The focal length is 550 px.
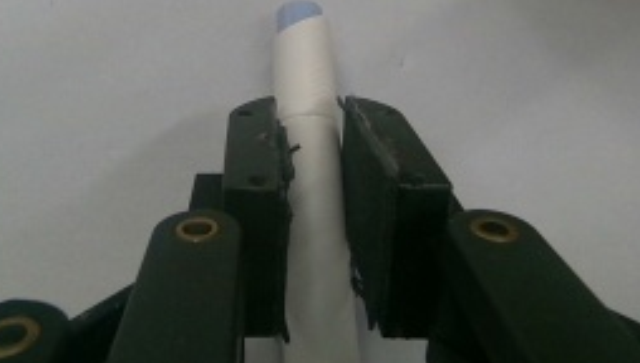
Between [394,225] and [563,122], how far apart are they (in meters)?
0.064

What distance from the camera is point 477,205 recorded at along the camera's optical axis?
0.379 feet

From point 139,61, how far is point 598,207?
102mm

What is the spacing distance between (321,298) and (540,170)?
59 mm

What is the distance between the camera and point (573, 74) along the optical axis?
0.424 feet

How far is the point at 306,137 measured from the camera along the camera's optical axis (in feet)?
0.326

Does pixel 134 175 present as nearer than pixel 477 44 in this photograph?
Yes

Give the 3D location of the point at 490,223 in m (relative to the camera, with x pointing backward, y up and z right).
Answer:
(-0.078, -0.005, 0.023)

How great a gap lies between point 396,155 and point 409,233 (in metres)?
0.012

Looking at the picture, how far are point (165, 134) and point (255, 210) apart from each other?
0.044m

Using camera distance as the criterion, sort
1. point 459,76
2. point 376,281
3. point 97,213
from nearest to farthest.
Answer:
point 376,281, point 97,213, point 459,76

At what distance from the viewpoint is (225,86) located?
0.384 feet

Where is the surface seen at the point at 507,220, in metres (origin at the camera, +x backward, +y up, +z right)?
(-0.079, -0.005, 0.025)

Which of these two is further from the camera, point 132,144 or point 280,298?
point 132,144

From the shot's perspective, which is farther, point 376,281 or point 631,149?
point 631,149

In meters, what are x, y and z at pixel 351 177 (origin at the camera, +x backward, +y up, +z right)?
(-0.095, 0.001, 0.005)

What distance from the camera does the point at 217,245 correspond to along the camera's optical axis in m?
0.070

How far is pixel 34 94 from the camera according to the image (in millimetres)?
112

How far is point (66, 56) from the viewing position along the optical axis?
116mm

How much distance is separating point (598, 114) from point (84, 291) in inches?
4.47

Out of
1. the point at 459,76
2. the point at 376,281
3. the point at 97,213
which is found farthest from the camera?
the point at 459,76

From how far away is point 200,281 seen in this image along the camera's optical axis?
6.4 centimetres

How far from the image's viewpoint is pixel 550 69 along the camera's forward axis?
0.129 meters
